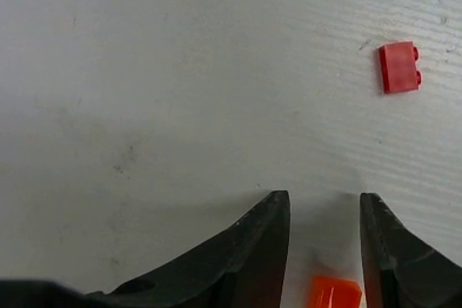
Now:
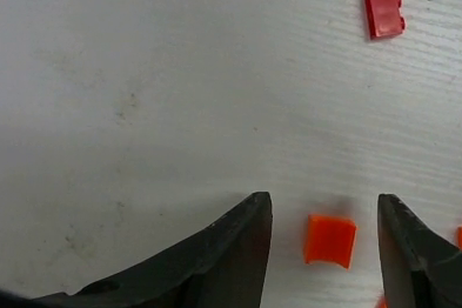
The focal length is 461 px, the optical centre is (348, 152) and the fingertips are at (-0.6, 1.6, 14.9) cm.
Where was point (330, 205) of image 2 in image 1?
[336, 267]
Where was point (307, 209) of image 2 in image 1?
[312, 271]
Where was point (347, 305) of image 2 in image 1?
out of view
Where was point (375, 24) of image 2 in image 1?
[389, 78]
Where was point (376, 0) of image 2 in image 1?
[391, 54]
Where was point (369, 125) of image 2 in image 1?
[381, 181]
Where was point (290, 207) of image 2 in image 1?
[295, 267]
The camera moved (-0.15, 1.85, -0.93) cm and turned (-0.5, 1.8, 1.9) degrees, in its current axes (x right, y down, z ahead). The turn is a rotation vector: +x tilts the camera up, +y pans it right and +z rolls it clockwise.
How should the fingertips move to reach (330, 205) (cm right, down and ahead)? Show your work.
In image 1: (336, 267)
Lens distortion: small
Corrected for the turn = (336, 267) rotated by (0.5, -1.8, -1.9) degrees = (325, 263)
Parallax in y = 263 - 205 = 58 px
Pixels from centre = 263 - 152 = 111 px
Depth = (focal length * move down - pixels from centre * move ahead) / parallax = (461 * 1.85 - 111 * (-0.93)) / 58 = (852.85 - (-103.23)) / 58 = 956.08 / 58 = 16.5 cm
Right of the camera = (x - centre x) * depth / focal length = (330 - 348) * 16.5 / 461 = -0.6 cm
Down from the camera = (y - centre y) * depth / focal length = (205 - 152) * 16.5 / 461 = 1.9 cm
From the fingertips = (right, down, depth) - fingertips = (-0.6, 1.9, 16.5) - (-0.6, 1.6, 14.9) = (0.0, 0.3, 1.6) cm
Between the fingers? maybe
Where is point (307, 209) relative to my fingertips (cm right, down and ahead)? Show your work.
In image 1: (312, 271)
Lens distortion: small
Corrected for the turn = (312, 271) rotated by (0.5, -1.8, -1.9) degrees = (301, 268)
Parallax in y = 268 - 209 = 59 px
Pixels from centre = 268 - 152 = 116 px
Depth = (focal length * move down - pixels from centre * move ahead) / parallax = (461 * 1.85 - 116 * (-0.93)) / 59 = (852.85 - (-107.88)) / 59 = 960.73 / 59 = 16.3 cm
Right of the camera = (x - centre x) * depth / focal length = (307 - 348) * 16.3 / 461 = -1.4 cm
Down from the camera = (y - centre y) * depth / focal length = (209 - 152) * 16.3 / 461 = 2.0 cm
From the fingertips = (right, down, depth) - fingertips = (-1.4, 2.0, 16.3) - (-0.6, 1.6, 14.9) = (-0.8, 0.4, 1.4) cm
Between the fingers? maybe
